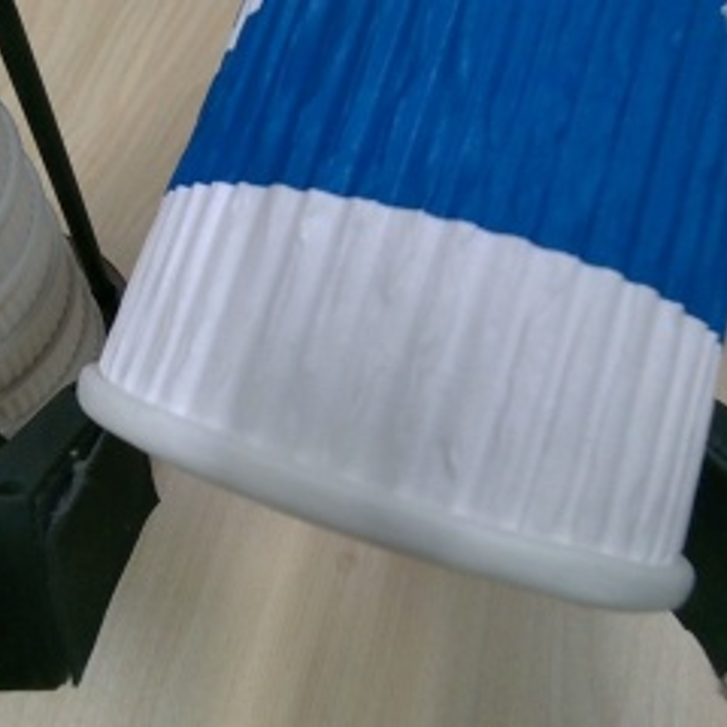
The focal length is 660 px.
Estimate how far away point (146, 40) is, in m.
0.310
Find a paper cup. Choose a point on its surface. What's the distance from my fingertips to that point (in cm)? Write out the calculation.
Where the fingertips would meet: at (366, 407), depth ≈ 11.4 cm
Paper cup: at (413, 349), depth ≈ 5.7 cm
Ahead = object depth - fingertip depth = 5.7 - 11.4 = -5.7 cm
Right of the fingertips ≈ -0.1 cm
Down from the fingertips ≈ -0.9 cm
Distance = √(ahead² + right² + down²) = √((-5.7)² + (-0.1)² + (-0.9)²) = 5.8 cm
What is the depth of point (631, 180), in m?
0.059
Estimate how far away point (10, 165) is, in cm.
14.3
